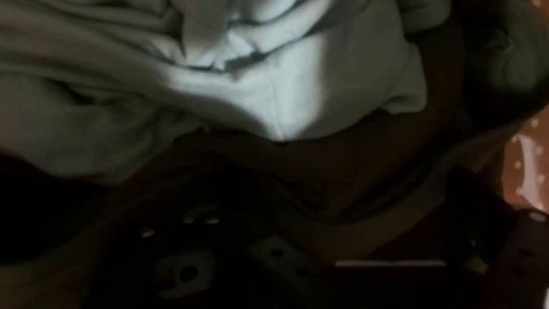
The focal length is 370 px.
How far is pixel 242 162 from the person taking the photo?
0.143m

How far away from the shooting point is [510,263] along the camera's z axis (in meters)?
0.087

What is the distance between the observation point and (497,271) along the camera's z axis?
84 mm

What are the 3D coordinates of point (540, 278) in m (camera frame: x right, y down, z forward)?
(0.059, 0.028, 0.082)

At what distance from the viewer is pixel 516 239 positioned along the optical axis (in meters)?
0.097

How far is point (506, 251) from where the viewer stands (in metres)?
0.092

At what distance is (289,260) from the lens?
8.9 centimetres

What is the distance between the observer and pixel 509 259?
0.089 metres

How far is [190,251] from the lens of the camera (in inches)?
4.03

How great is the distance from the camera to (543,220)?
11.3cm
